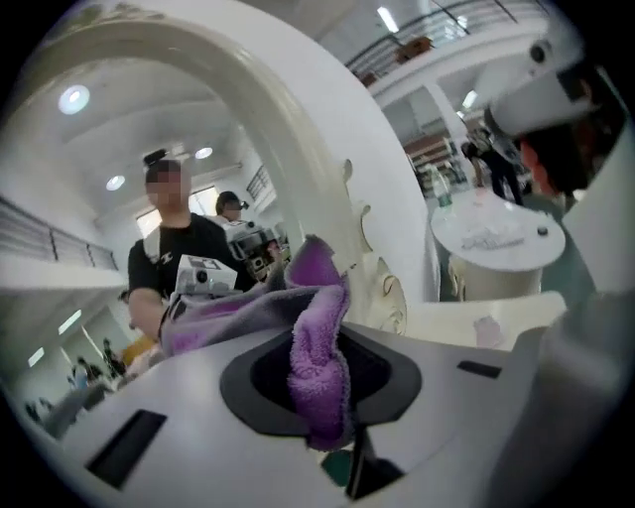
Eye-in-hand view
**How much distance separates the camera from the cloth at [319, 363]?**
74 mm

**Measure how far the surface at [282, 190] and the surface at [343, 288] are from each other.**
116 mm

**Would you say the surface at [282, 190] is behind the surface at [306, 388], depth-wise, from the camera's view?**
Yes

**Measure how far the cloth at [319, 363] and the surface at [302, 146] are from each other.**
167 mm

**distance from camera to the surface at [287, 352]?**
78 mm

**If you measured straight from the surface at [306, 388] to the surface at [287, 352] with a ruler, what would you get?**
24 mm

